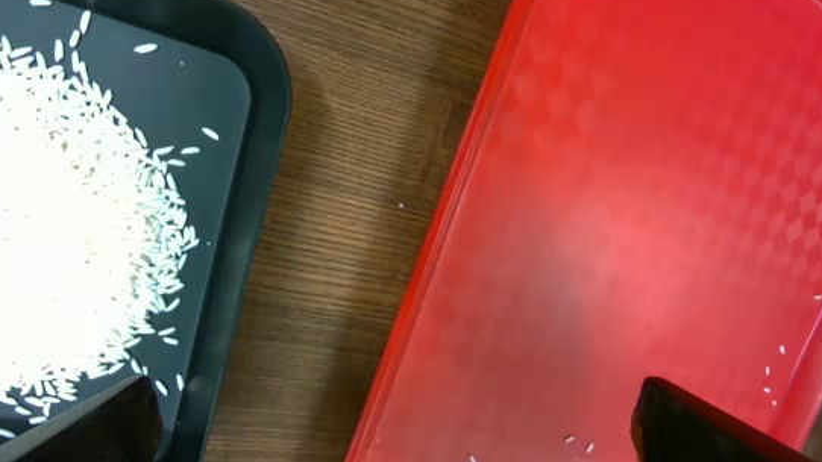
What's the move from fingertips to the black tray seen at column 210, row 82, per gripper axis?
(1) left by 6.7 centimeters; down by 4.3 centimeters; forward by 10.7 centimeters
(2) right by 6.7 centimeters; down by 4.3 centimeters; forward by 10.7 centimeters
(3) left by 6.7 centimeters; up by 4.3 centimeters; forward by 10.7 centimeters
(4) right by 6.7 centimeters; up by 4.3 centimeters; forward by 10.7 centimeters
Answer:
3
For the red tray seen at column 654, row 244, what's the left/right correction for the gripper?
(1) right by 13.2 centimeters
(2) left by 13.2 centimeters
Answer:
1
find the forward offset of the red tray seen at column 654, row 244 from the fingertips along the gripper's axis
(1) 9.4 centimeters
(2) 15.4 centimeters
Answer:
2
